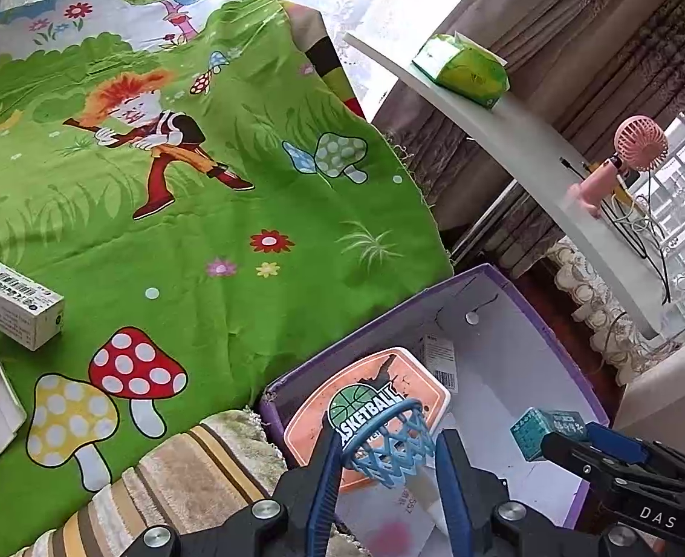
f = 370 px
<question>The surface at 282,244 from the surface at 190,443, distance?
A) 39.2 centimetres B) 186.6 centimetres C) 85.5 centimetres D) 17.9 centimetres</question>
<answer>D</answer>
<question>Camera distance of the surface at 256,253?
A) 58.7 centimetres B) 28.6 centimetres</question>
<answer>B</answer>
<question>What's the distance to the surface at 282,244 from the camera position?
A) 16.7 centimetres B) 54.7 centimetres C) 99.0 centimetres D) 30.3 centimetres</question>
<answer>D</answer>
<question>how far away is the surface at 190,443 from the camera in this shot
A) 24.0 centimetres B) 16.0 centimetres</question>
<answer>B</answer>
